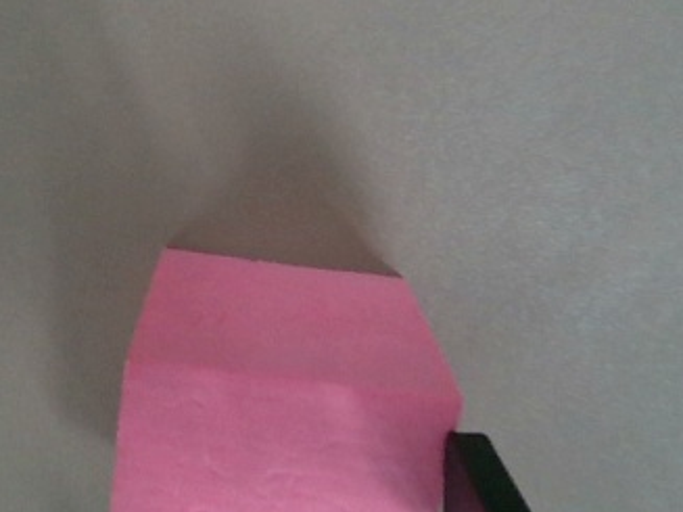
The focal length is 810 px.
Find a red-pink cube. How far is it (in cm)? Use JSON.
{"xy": [289, 402], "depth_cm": 14.3}
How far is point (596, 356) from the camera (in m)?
0.199
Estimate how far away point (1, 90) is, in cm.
18.6
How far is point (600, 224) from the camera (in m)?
0.192
